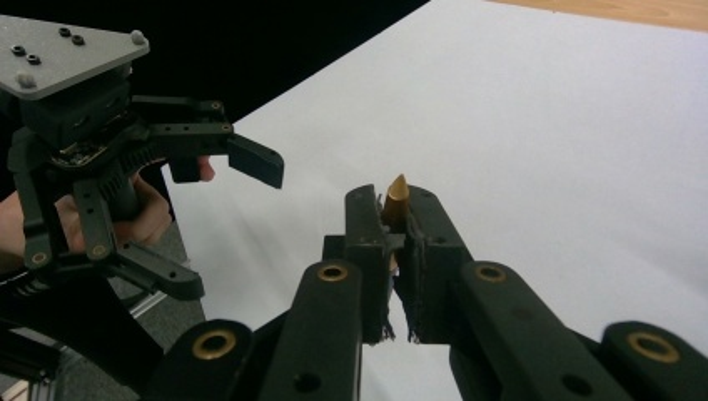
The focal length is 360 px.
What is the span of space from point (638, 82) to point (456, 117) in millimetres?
154

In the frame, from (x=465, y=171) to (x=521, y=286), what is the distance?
25.7cm

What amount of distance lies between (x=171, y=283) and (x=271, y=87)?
0.948 metres

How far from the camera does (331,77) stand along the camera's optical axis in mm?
504

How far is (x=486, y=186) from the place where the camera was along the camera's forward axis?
0.294 meters

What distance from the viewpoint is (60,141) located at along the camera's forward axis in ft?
0.612

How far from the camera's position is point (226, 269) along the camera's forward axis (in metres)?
0.333

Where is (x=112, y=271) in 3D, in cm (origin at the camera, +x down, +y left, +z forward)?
(3.4, 11.5, 17.2)

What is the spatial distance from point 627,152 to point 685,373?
0.279 m

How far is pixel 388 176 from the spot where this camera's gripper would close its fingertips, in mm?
231

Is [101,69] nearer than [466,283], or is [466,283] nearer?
[466,283]

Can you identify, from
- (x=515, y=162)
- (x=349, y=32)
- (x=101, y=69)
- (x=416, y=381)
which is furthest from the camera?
(x=349, y=32)

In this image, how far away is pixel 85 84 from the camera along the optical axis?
0.191 metres

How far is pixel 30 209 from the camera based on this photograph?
0.175 meters

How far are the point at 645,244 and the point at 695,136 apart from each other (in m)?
0.106

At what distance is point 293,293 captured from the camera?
0.290m

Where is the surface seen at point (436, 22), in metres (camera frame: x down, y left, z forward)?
(-0.250, -0.117, 0.510)

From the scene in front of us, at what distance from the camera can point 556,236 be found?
0.247 meters

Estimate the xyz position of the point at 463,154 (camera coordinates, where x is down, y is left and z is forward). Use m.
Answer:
(-0.041, -0.099, 0.326)

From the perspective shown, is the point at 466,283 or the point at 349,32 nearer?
the point at 466,283

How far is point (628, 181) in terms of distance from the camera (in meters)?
0.255

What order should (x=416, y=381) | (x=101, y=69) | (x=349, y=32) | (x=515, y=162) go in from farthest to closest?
1. (x=349, y=32)
2. (x=515, y=162)
3. (x=416, y=381)
4. (x=101, y=69)

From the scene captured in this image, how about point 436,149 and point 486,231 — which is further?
point 436,149

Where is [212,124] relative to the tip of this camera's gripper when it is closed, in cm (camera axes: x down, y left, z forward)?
(-5.5, 9.9, 11.9)

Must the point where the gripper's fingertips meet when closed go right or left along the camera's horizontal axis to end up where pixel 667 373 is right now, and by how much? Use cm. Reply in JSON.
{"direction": "right", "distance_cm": 3.4}

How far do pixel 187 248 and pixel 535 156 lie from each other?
337mm

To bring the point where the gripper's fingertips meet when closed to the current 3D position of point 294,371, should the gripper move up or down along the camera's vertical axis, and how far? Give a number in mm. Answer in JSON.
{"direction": "down", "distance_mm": 17}
